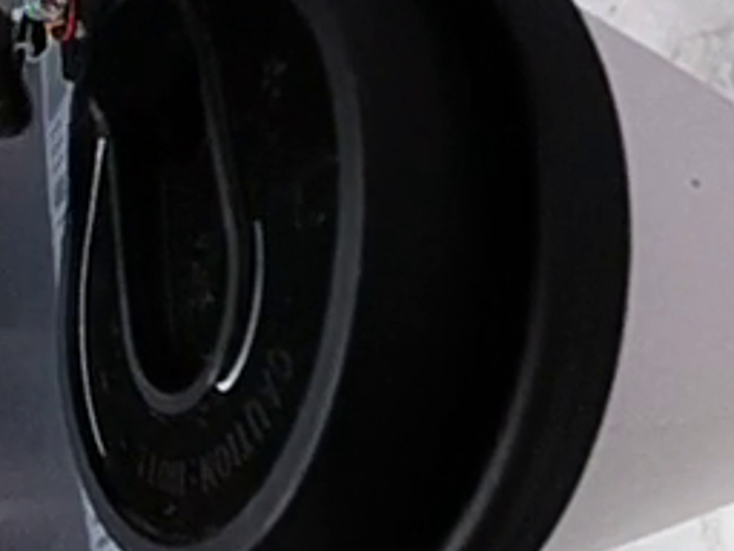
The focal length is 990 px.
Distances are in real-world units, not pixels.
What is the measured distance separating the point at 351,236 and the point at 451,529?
2.7 centimetres

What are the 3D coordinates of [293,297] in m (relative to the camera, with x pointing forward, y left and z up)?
(0.089, 0.007, -0.002)

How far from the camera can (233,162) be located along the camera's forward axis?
99 mm

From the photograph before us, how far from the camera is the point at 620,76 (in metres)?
0.099

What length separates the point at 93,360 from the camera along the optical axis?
120 mm

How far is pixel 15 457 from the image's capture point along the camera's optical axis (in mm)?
527

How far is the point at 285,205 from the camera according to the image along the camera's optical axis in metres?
0.091

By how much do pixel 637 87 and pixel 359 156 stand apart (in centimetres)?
3.9

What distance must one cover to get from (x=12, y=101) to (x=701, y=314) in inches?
3.05

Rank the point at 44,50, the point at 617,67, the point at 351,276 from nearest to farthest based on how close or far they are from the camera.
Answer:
the point at 351,276
the point at 617,67
the point at 44,50

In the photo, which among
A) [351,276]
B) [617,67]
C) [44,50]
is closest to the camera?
[351,276]

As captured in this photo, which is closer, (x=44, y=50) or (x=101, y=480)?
(x=101, y=480)

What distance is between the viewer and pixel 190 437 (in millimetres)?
101

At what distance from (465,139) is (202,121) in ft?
0.118

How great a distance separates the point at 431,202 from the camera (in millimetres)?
80

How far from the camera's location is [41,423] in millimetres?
494

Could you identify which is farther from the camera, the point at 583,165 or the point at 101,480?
the point at 101,480

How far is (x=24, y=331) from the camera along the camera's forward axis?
52.8 centimetres

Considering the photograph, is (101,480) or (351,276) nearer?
(351,276)

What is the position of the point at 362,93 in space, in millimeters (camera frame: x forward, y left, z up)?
(80, 0, 15)

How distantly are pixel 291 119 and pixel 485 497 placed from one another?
3.8 cm

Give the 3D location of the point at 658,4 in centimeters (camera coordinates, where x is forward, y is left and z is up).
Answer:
(20.5, -6.4, 5.9)
